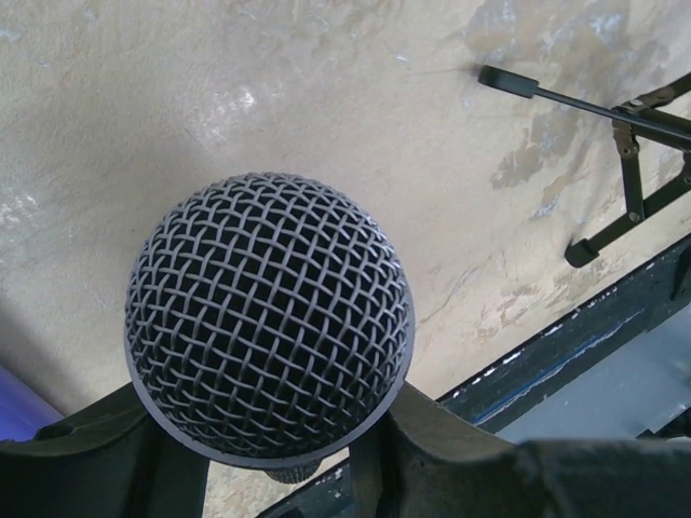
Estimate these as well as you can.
* **Euclidean distance to the microphone at pixel column 271, row 324 from fingertips (centimetres):** 8.6
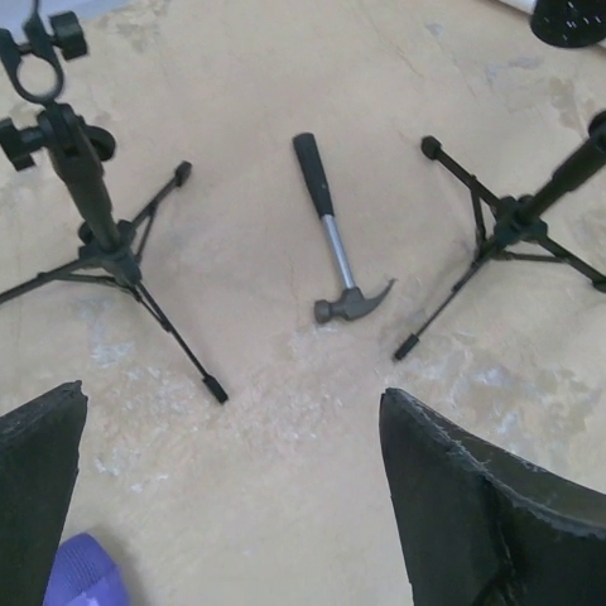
* **Euclidean distance to the microphone at pixel column 563, row 32 from fingertips (centimetres):** 24.3
